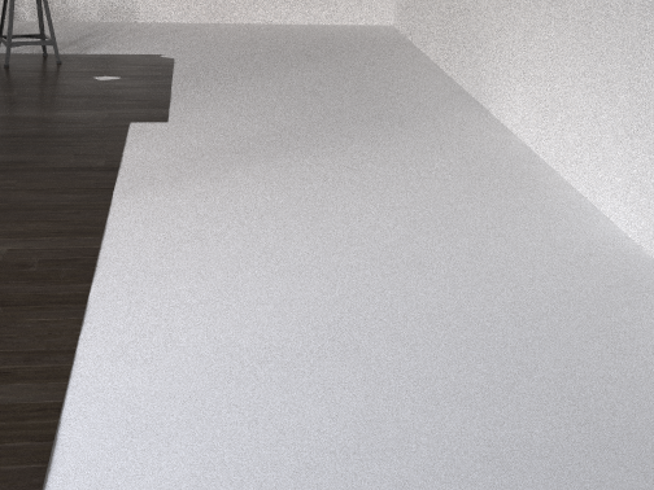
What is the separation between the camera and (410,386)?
3.25 meters

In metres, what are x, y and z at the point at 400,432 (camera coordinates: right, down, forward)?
(0.19, 0.47, 3.01)

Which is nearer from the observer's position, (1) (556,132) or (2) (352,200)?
(2) (352,200)

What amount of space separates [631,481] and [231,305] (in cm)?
148

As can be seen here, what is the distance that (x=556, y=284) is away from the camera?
4.00 metres

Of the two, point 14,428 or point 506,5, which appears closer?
point 14,428

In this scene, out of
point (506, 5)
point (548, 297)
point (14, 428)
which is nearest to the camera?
point (14, 428)

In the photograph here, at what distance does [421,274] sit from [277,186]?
119cm

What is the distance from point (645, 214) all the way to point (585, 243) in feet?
0.84

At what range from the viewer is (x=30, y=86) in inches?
274

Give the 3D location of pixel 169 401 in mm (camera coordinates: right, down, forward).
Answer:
(-413, 406, 3156)

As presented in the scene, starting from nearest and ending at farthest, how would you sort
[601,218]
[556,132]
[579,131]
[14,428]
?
1. [14,428]
2. [601,218]
3. [579,131]
4. [556,132]

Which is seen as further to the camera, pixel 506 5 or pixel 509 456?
pixel 506 5

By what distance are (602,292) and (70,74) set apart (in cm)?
443

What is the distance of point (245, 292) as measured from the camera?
3890 mm

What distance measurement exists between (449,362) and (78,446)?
42.4 inches

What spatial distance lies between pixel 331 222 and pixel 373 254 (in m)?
0.40

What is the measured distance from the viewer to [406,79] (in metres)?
7.44

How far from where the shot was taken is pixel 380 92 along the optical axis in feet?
23.1

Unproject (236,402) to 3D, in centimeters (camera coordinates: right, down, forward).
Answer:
(-24, 41, 315)

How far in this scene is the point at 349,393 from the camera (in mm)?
3209

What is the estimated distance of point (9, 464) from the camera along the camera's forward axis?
284cm

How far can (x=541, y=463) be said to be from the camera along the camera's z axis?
2868mm
